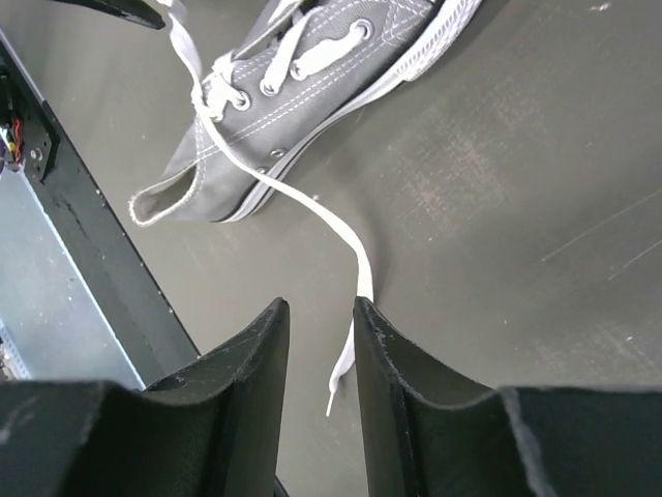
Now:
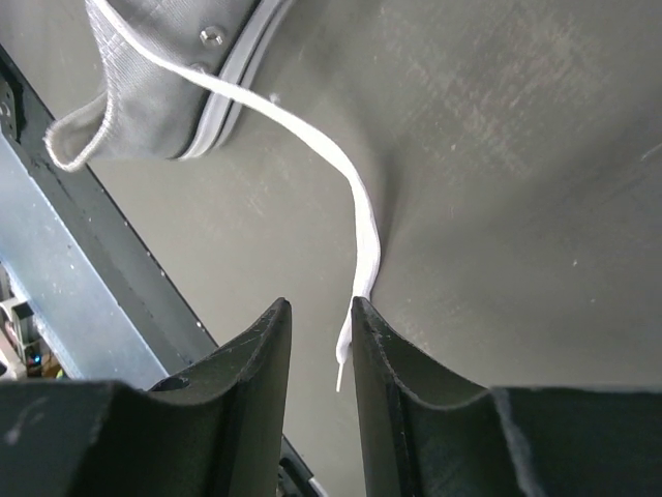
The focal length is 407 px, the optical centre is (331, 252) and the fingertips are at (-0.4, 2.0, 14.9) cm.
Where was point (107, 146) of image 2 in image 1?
[176, 211]
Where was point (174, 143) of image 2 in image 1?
[223, 212]
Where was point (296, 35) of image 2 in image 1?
[326, 150]
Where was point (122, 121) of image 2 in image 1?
[197, 197]
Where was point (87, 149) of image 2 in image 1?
[163, 213]
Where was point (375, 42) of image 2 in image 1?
[383, 166]
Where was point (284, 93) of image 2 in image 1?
[310, 186]
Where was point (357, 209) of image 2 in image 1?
[360, 273]
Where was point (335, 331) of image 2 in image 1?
[330, 366]
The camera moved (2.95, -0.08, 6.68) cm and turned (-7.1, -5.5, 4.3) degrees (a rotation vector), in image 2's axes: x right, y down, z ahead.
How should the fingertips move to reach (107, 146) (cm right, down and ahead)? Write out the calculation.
Same point in image 1: (176, 211)
Lens distortion: small
Corrected for the turn = (176, 211) rotated by (7.1, 5.5, -4.3) degrees = (212, 172)
Disparity in x = 212 − 107 = 105 px
Pixels from centre = 212 − 331 = -119 px
Depth = (focal length × move right − pixels from centre × move ahead) / disparity = (407 × 2.95 − (-119) × 6.68) / 105 = (1200.65 − (-794.92)) / 105 = 1995.57 / 105 = 19.0 cm
Right of the camera ≈ -10.6 cm
Down from the camera ≈ -5.0 cm
Offset = (right, down, depth) − fingertips = (-10.6, -5.0, 19.0) − (-0.4, 2.0, 14.9) = (-10.2, -7.0, 4.1) cm
Would closing now pinch that exact spot? no
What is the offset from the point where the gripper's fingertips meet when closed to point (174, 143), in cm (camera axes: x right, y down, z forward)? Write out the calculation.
Same point in image 1: (223, 212)
Lens distortion: small
Corrected for the turn = (223, 212) rotated by (7.1, 5.5, -4.3) degrees = (258, 168)
Disparity in x = 258 − 174 = 84 px
Pixels from centre = 258 − 331 = -73 px
Depth = (focal length × move right − pixels from centre × move ahead) / disparity = (407 × 2.95 − (-73) × 6.68) / 84 = (1200.65 − (-487.64)) / 84 = 1688.29 / 84 = 20.1 cm
Right of the camera = (x − centre x) × depth / focal length = (174 − 331) × 20.1 / 407 = -7.8 cm
Down from the camera = (y − centre y) × depth / focal length = (143 − 252) × 20.1 / 407 = -5.4 cm
Offset = (right, down, depth) − fingertips = (-7.8, -5.4, 20.1) − (-0.4, 2.0, 14.9) = (-7.4, -7.4, 5.2) cm
Would closing now pinch that exact spot? no
